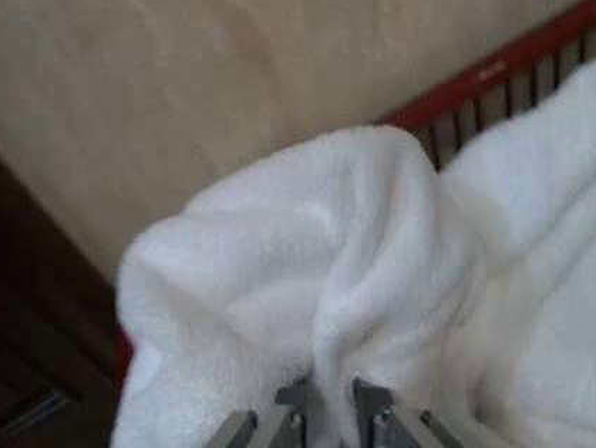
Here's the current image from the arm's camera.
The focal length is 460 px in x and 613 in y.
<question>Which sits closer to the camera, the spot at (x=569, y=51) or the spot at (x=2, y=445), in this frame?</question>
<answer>The spot at (x=569, y=51)</answer>
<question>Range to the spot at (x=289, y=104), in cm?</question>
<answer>28.3 centimeters</answer>
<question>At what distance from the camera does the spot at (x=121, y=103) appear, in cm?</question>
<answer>26.0 centimeters</answer>
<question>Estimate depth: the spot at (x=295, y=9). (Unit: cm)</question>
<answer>25.5 centimeters</answer>
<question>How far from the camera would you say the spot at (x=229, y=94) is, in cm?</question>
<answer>27.2 centimeters</answer>
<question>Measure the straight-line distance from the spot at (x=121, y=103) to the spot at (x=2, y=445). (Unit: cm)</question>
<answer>46.2 centimeters</answer>
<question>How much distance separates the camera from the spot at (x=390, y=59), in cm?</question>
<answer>28.1 centimeters</answer>
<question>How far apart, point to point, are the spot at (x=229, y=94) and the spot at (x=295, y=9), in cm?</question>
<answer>5.2 centimeters</answer>
